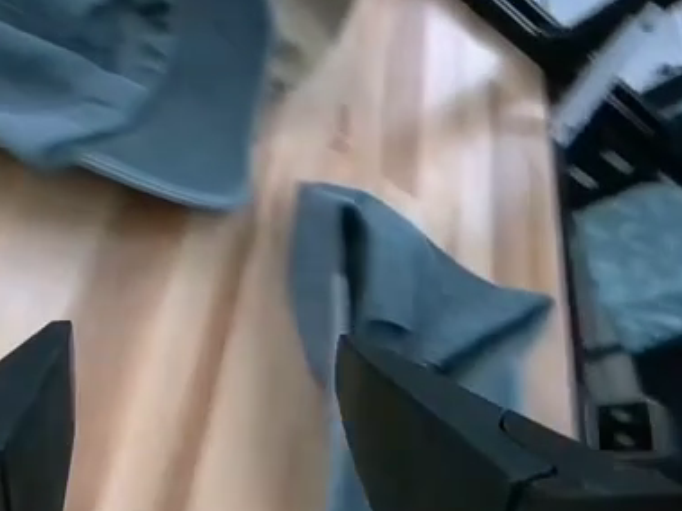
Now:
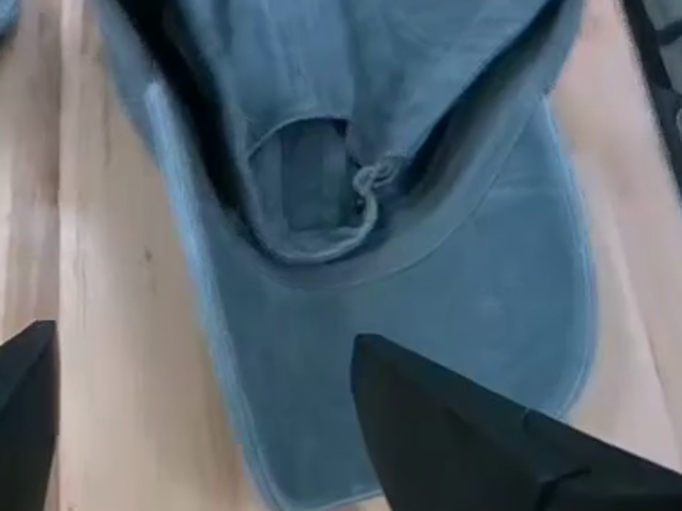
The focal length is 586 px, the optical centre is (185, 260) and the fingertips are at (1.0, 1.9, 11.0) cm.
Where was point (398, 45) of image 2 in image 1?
[441, 298]
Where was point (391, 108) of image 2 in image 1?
[428, 334]
